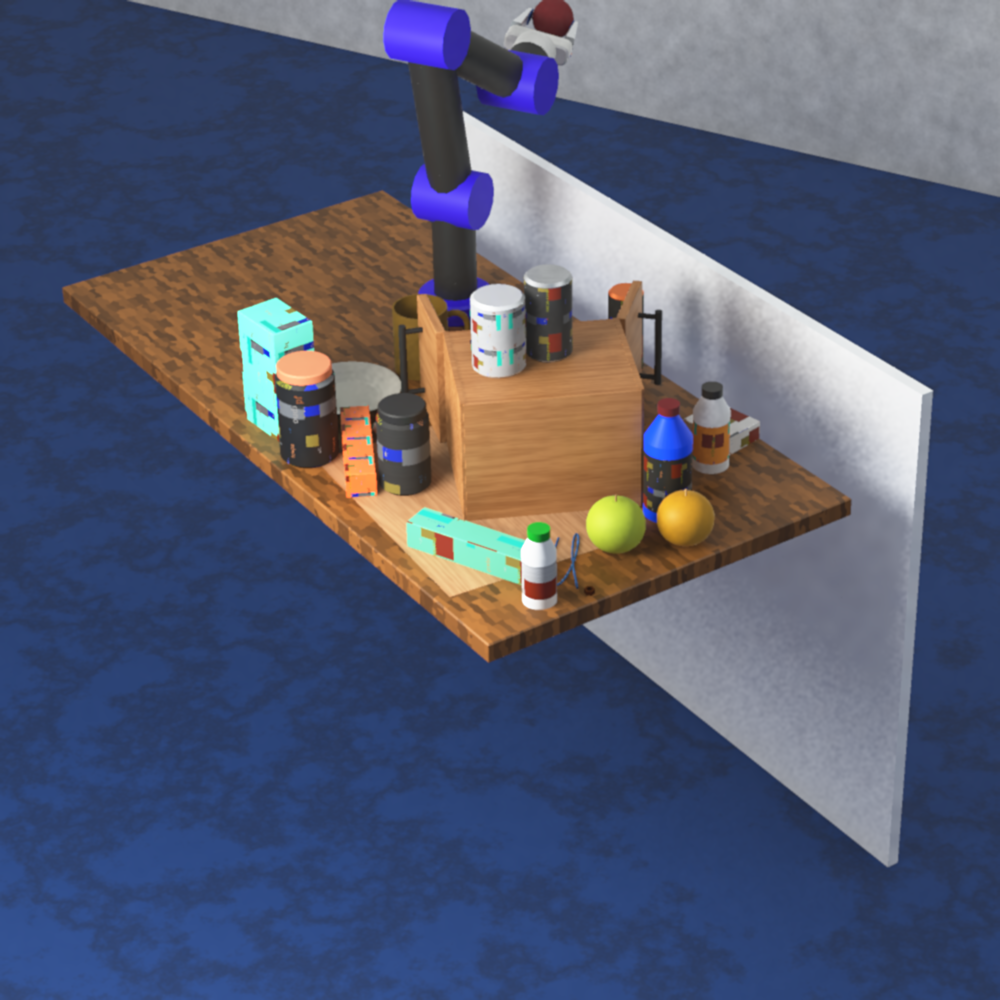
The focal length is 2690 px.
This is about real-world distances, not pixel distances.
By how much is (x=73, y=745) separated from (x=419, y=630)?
2.128 ft

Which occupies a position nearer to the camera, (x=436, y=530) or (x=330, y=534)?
(x=436, y=530)

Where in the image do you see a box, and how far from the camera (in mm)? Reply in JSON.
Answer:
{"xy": [466, 544], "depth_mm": 3584}

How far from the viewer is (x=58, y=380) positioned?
18.067 ft

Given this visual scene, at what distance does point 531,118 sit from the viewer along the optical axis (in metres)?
6.569

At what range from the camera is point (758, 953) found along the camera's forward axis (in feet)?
13.086

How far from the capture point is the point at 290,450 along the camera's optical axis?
3.814m

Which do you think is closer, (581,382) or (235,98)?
(581,382)

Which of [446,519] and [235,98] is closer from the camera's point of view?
[446,519]

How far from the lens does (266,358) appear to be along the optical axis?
3.836 m

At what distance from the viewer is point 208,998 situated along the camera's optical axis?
3.930 metres

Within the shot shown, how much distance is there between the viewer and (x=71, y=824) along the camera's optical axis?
14.041 ft

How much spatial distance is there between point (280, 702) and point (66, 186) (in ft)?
7.056

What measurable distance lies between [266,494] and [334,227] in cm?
78.8

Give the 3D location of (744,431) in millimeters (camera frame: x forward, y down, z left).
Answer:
(3839, -98, -349)

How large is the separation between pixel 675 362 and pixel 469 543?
0.751m

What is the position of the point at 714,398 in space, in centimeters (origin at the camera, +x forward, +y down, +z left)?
(374.2, -14.1, -29.9)

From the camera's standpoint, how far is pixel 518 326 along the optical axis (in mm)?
3632
